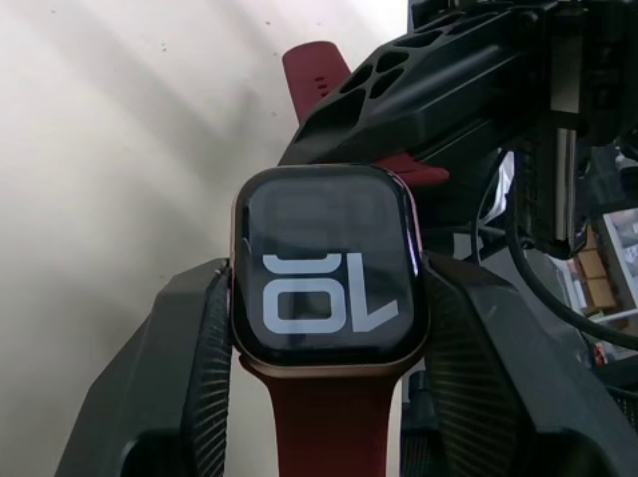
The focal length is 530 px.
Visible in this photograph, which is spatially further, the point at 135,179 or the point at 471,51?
the point at 135,179

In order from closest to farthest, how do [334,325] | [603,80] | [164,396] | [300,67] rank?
[164,396]
[334,325]
[603,80]
[300,67]

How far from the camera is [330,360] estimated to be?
0.08 meters

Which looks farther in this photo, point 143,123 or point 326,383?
point 143,123

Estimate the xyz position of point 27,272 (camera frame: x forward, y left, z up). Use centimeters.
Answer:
(11.9, 6.8, -0.8)

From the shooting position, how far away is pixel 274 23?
0.25m

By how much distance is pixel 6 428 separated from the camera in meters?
0.10

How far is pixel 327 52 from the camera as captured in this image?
0.18 metres

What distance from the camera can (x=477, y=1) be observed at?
125mm

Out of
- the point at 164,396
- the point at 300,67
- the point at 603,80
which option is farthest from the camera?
the point at 300,67

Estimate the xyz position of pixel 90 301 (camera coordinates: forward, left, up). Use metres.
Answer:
(0.128, 0.057, -0.016)

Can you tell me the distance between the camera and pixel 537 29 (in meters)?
0.12

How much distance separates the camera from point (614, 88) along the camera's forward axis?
0.404 ft

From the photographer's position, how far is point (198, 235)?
0.539ft

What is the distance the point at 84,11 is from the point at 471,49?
0.400 feet

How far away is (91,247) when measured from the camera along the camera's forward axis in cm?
13.4

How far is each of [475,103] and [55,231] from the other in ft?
0.34

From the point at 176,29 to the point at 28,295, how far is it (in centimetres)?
12.0

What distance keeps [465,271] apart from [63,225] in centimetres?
9.8

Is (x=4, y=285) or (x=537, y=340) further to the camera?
(x=4, y=285)

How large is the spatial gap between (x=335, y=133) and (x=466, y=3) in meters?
0.05

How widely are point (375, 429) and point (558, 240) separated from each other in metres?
0.09

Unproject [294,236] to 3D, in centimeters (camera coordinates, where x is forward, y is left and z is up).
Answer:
(9.2, 0.5, 0.0)
